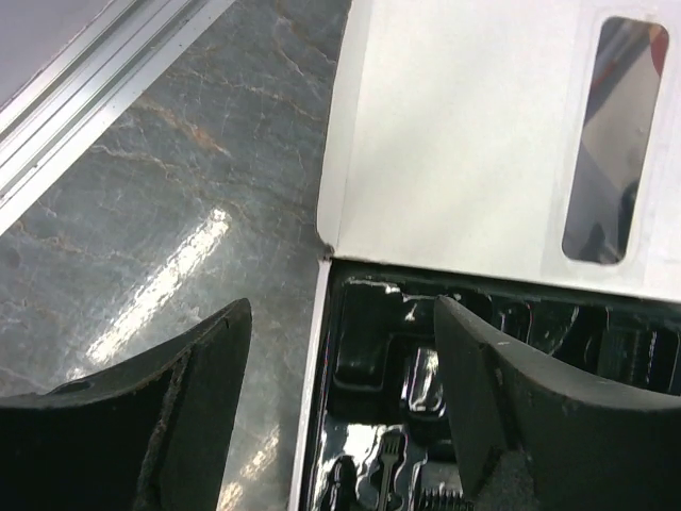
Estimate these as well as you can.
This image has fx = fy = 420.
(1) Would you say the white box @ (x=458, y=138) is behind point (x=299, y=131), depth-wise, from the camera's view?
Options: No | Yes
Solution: No
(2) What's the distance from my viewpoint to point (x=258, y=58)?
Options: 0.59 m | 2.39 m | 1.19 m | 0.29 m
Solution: 0.29 m
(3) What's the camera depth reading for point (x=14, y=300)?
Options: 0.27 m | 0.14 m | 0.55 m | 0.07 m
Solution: 0.27 m
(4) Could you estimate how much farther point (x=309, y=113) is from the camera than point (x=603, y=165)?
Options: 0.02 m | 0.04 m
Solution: 0.04 m
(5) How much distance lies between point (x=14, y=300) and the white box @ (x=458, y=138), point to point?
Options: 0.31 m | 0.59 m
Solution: 0.31 m
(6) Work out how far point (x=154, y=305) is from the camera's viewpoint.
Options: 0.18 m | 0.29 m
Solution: 0.29 m
